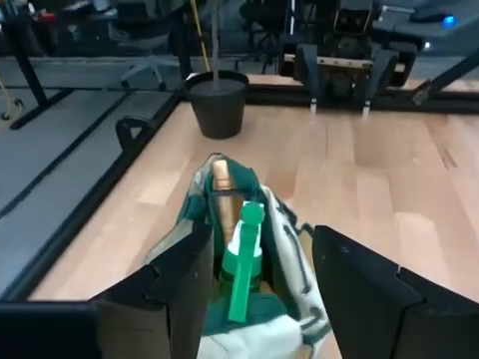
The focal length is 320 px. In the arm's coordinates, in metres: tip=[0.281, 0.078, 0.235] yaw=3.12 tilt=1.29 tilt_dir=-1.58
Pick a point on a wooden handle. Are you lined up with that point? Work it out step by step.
Wooden handle: at (222, 184)
Spot straight below the gripper: below the picture
Error right in the picture ≈ -0.026 m
Error up in the picture ≈ 0.170 m
Picture right, in the arm's axes = (cos(yaw), sin(yaw)) = (cos(3.12), sin(3.12)) = (-1.000, 0.022)
Picture up, in the arm's axes = (-sin(yaw), cos(yaw)) = (-0.022, -1.000)
Move = error right × picture right + error up × picture up = -0.026 × (-1.000, 0.022) + 0.170 × (-0.022, -1.000) = (0.022, -0.171) m
Target = tip + move = (0.281, 0.078) + (0.022, -0.171) = (0.303, -0.093) m
Length of the move = √(0.022² + (-0.171)²) = 0.172 m
Lined up (within 0.02 m)? 0.172 ≥ 0.02, so no
